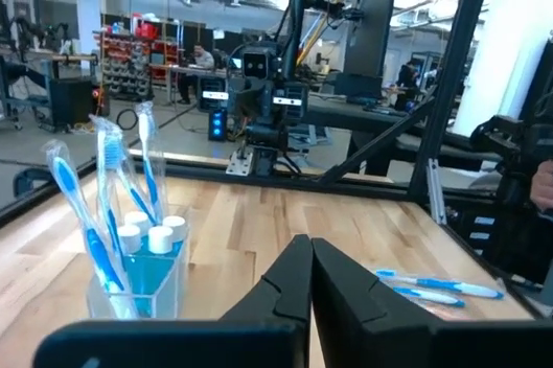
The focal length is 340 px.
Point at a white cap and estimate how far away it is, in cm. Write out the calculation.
Pixel: (161, 233)
Edge pixels: (160, 226), (160, 253)
Apparent span = 253 − 226 = 27 px
Physical span ≈ 2.7 cm
Depth = focal length × physical span / apparent span = 340 × 2.7 / 27 = 34.0 cm
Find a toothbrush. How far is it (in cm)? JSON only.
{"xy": [462, 288], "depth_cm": 48.6}
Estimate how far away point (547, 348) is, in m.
0.04
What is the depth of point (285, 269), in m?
0.08
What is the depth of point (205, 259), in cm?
48.9
